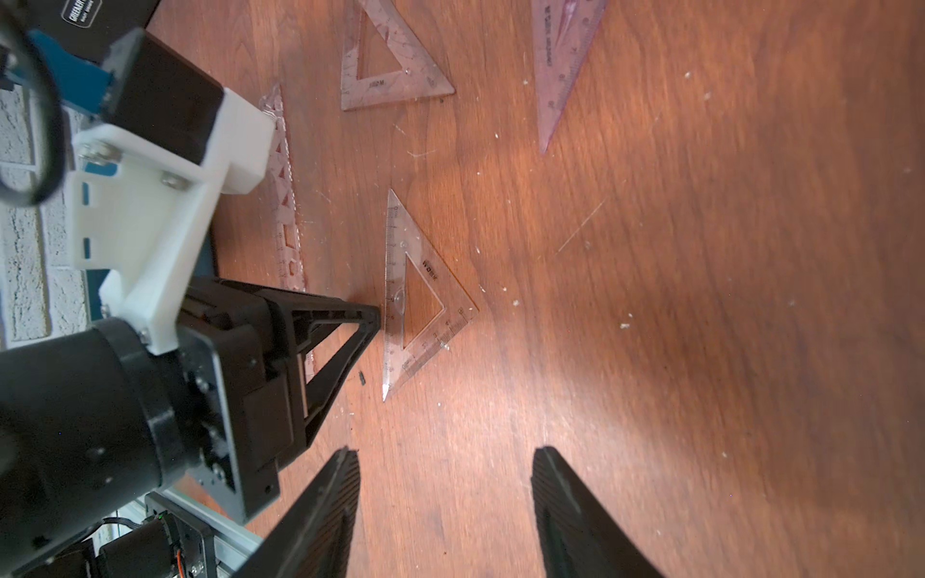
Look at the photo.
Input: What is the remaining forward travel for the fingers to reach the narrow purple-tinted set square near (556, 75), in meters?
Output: 0.09 meters
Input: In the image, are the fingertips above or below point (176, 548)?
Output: above
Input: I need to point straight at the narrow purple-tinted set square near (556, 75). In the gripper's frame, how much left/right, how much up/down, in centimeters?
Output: right by 4 centimeters; up by 10 centimeters
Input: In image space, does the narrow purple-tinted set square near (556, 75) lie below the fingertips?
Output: no
